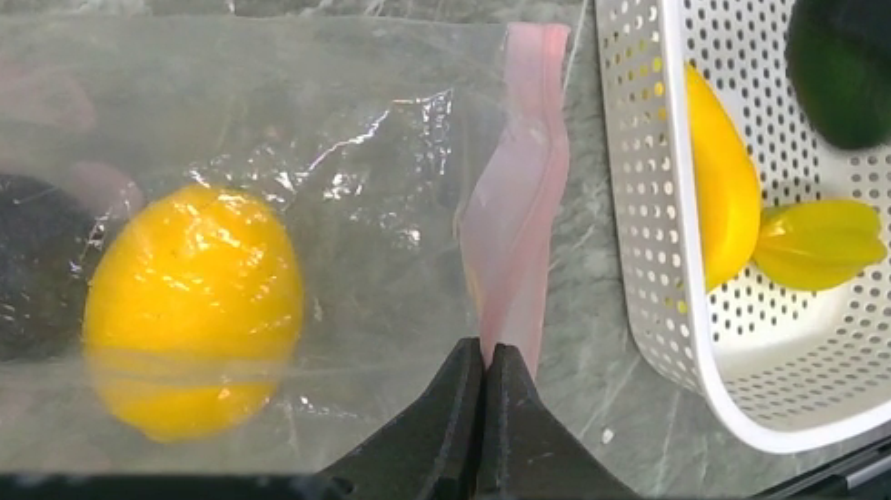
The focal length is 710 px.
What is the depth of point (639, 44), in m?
0.341
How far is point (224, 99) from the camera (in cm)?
30.2
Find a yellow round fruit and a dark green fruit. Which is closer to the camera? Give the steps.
Yellow round fruit: at (193, 297), depth ≈ 23.7 cm
Dark green fruit: at (857, 100), depth ≈ 26.5 cm
Compare the depths: 23.7 < 26.5
Closer: yellow round fruit
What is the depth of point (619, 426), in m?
0.417
